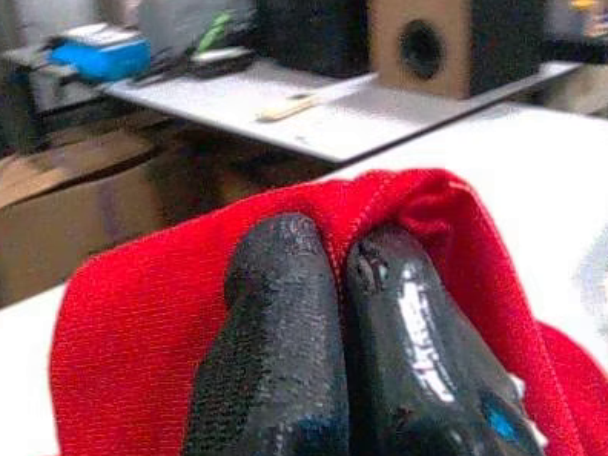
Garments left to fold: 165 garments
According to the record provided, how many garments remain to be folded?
There are 165 garments left to fold.
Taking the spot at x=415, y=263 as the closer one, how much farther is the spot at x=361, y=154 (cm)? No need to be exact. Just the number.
81
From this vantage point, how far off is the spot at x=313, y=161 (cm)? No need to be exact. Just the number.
91
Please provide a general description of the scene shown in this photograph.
Two black gripper fingers are positioned against a piece of bright red fabric in the foreground, above a white surface. Behind it are another pale tabletop, a brown box-like object with a dark round opening, a bright blue item and what appears to be a cardboard box. The background is somewhat blurred.
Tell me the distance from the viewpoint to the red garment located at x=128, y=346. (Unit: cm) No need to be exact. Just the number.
11
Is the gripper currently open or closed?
The gripper appears to be closed, with its fingers nearly together.
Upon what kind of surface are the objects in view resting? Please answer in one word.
Table
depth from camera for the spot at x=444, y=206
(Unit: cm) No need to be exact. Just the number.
9
